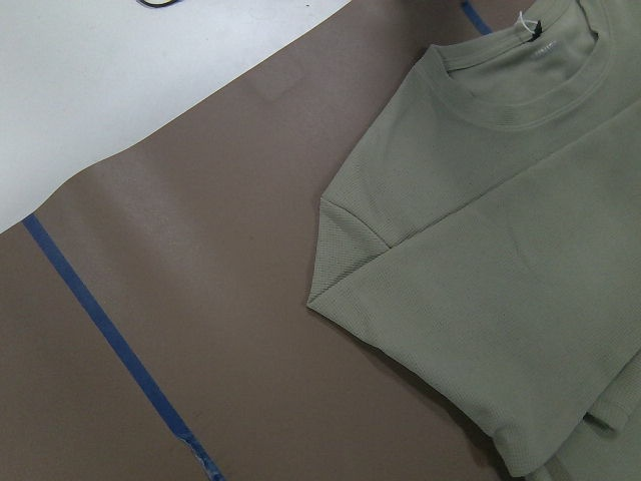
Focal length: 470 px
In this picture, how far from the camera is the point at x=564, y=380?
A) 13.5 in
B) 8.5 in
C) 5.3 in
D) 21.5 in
A
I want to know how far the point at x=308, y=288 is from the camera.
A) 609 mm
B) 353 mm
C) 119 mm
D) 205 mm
B
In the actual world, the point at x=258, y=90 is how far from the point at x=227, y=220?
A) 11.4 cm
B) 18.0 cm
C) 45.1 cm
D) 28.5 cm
A
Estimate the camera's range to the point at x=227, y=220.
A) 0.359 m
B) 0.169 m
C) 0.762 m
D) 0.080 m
A
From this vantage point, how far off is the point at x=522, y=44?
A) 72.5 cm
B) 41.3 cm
B
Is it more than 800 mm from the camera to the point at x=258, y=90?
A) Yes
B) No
B
